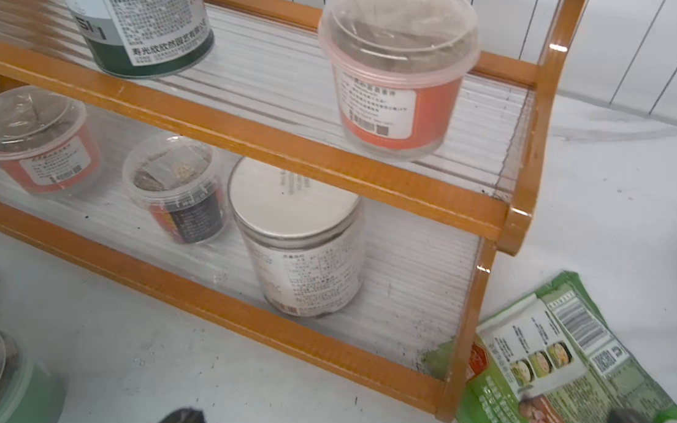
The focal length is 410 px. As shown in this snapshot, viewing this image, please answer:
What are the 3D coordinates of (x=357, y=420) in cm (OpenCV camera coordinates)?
(1.5, 13.7, 29.6)

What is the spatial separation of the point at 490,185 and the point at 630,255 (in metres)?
0.250

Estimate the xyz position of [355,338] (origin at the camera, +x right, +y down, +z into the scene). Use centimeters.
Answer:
(1.5, 9.2, 32.6)

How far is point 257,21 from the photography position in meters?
0.313

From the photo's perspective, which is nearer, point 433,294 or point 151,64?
point 151,64

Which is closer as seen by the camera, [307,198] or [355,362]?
[307,198]

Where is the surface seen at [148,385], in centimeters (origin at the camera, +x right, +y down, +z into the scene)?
(-13.2, 11.6, 32.7)

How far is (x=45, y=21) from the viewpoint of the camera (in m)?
0.324

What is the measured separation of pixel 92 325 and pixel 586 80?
0.593m

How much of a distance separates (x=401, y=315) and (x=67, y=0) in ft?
0.934

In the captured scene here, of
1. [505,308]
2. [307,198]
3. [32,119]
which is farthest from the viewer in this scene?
[32,119]

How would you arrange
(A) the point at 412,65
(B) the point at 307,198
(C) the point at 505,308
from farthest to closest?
(C) the point at 505,308 → (B) the point at 307,198 → (A) the point at 412,65

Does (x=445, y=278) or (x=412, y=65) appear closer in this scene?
(x=412, y=65)

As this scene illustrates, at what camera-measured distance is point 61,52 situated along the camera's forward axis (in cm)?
29.8

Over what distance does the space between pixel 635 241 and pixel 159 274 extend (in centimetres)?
42.9

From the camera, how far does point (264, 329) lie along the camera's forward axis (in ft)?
1.050

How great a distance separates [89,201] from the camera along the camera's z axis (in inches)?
16.94

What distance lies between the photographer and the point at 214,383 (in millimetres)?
322

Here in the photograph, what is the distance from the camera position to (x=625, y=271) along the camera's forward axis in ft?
1.131

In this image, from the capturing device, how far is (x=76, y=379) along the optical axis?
1.099 ft

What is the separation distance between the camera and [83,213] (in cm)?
42.4

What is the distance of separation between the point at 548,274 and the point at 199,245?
1.022 feet

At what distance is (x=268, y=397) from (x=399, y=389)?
0.096 meters
